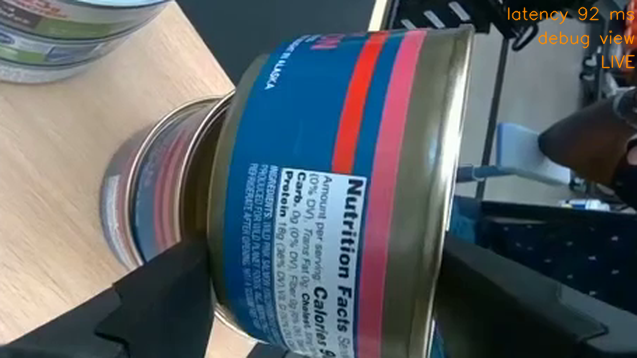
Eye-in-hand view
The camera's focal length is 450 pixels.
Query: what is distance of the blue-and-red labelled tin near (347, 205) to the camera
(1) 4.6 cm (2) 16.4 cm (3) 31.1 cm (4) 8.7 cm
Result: 4
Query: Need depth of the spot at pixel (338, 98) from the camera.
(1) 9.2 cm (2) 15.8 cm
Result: 1
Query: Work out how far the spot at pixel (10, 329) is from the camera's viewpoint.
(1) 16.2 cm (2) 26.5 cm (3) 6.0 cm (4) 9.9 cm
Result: 1
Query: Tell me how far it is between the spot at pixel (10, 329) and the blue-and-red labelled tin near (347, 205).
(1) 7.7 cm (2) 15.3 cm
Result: 2
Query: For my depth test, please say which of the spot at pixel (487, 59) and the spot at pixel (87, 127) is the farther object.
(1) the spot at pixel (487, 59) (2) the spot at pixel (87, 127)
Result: 1
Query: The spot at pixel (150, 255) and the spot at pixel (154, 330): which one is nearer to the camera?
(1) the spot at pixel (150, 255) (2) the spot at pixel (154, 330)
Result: 2
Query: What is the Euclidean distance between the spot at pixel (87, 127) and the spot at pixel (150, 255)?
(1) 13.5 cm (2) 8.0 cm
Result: 2
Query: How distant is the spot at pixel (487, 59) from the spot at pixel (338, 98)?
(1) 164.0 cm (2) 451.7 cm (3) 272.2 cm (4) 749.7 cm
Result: 3
